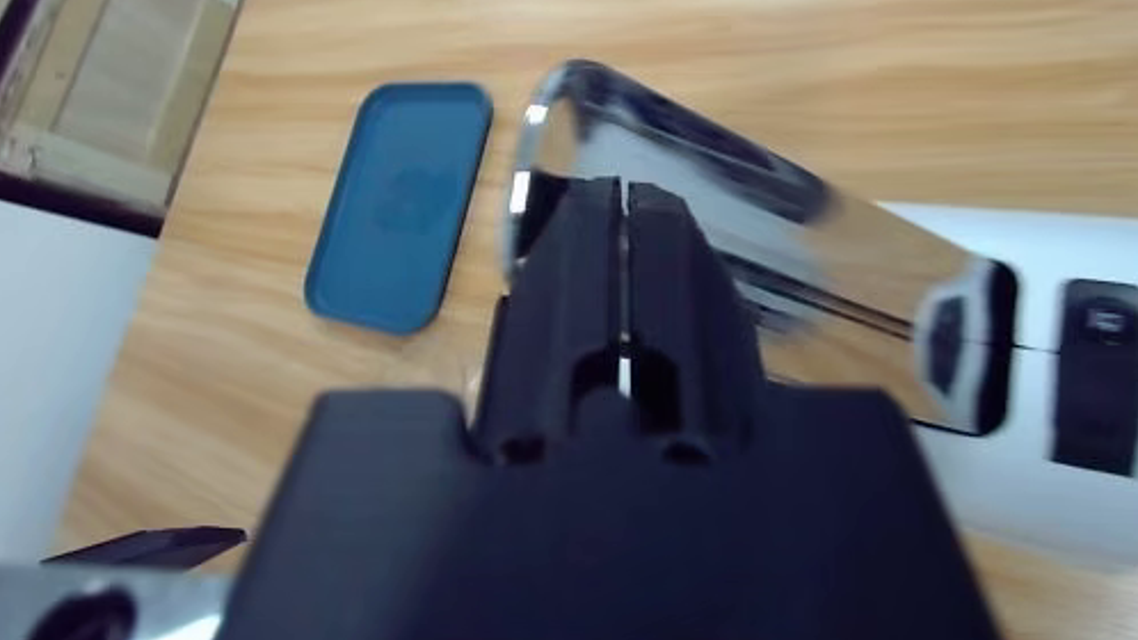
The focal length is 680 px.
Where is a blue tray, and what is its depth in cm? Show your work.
Location: (414, 152)
Endpoints: (363, 325), (431, 86)
Size in pixels = √((431 − 363)² + (325 − 86)²) = 248 px
Real size ≈ 23.1 cm
Depth = focal length × real size ÷ size in pixels = 680 × 23.1 ÷ 248 = 63.3 cm
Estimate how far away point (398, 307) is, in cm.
58.6
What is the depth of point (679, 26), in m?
0.53
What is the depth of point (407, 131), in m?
0.64
